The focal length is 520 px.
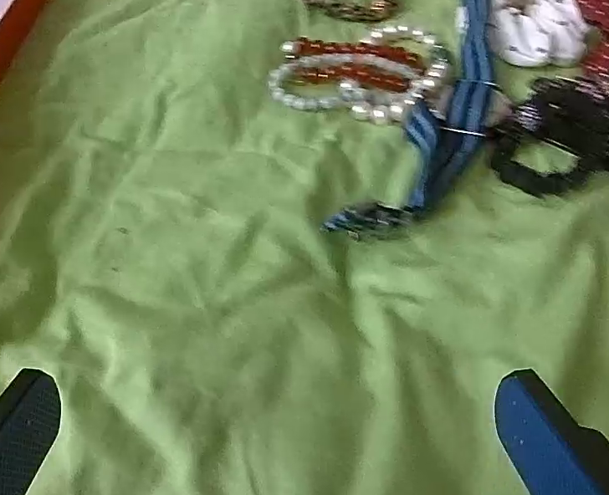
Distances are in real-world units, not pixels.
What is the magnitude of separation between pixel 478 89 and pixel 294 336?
0.516 ft

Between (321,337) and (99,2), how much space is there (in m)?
0.237

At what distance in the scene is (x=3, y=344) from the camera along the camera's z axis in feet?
0.491

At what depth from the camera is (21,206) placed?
0.184 meters

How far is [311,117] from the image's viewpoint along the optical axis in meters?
0.229

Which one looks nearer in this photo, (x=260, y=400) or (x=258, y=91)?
(x=260, y=400)

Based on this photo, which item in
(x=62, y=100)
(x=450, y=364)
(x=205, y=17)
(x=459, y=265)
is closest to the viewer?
(x=450, y=364)

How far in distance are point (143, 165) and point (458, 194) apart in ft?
0.431

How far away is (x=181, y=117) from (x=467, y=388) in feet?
0.530

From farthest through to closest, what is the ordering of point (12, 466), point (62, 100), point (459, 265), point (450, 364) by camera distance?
point (62, 100)
point (459, 265)
point (450, 364)
point (12, 466)

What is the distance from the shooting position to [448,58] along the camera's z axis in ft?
0.856

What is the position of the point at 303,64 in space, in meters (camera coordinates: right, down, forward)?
(0.000, -0.091, 0.244)

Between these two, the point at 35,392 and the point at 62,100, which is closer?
the point at 35,392

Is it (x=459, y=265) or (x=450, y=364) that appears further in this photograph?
(x=459, y=265)

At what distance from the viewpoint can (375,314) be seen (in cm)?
17.2

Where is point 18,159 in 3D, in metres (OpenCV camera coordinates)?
(-0.125, -0.038, 0.198)

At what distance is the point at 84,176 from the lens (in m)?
0.196

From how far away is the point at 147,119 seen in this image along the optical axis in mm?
216

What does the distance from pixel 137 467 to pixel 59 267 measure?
0.078 m

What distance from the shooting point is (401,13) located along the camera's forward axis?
0.286 meters

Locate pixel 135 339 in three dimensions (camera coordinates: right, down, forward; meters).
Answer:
(-0.054, 0.030, 0.158)

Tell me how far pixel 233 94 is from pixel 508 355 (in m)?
0.162

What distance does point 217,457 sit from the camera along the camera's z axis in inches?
5.54
